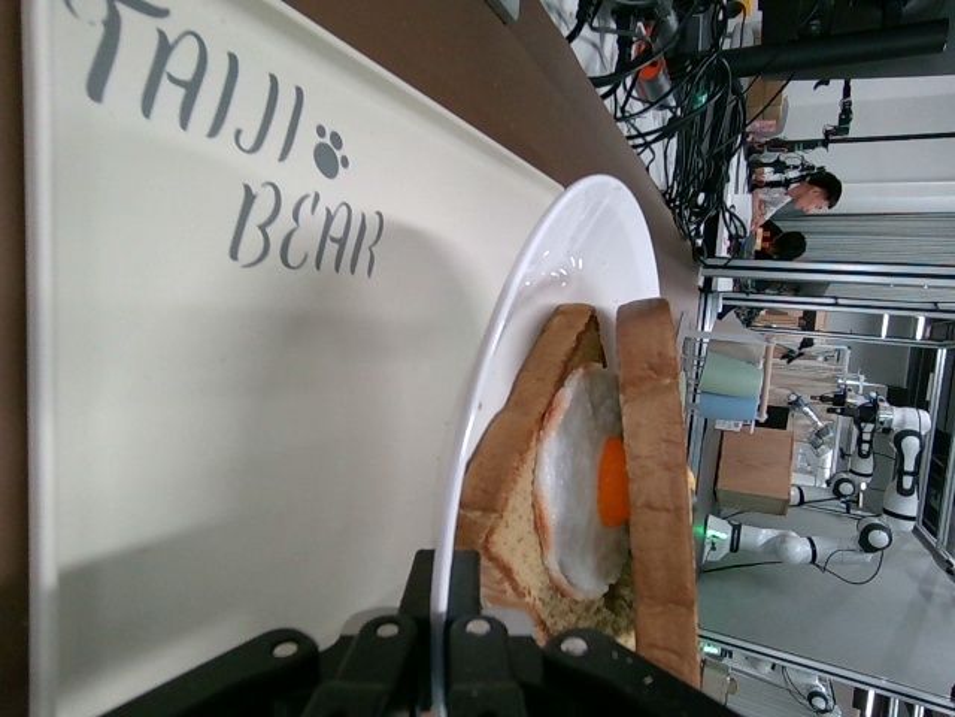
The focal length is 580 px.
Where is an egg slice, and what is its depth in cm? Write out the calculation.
Pixel: (582, 507)
Edge pixels: (571, 374), (587, 597)
Size in pixels = √((587 - 571)² + (597 - 374)²) = 224 px
Physical size ≈ 7.9 cm
Depth = focal length × physical size / size in pixels = 580 × 7.9 / 224 = 20.5 cm
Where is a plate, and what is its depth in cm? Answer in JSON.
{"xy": [588, 250], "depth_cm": 22.3}
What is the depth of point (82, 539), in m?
0.161
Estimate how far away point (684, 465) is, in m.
0.176
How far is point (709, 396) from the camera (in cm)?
113.3
